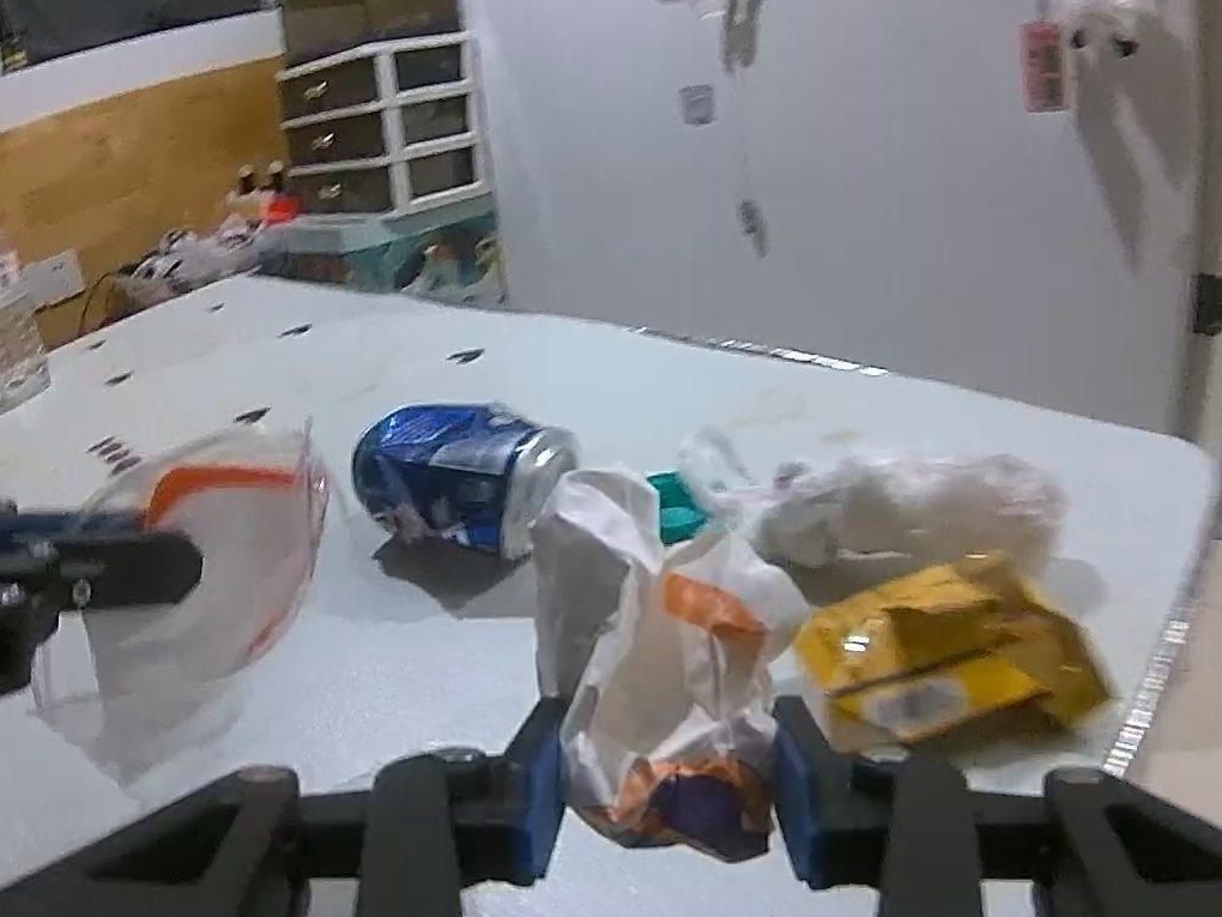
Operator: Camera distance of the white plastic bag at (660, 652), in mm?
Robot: ~133mm
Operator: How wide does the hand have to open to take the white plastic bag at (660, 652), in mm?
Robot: ~39mm
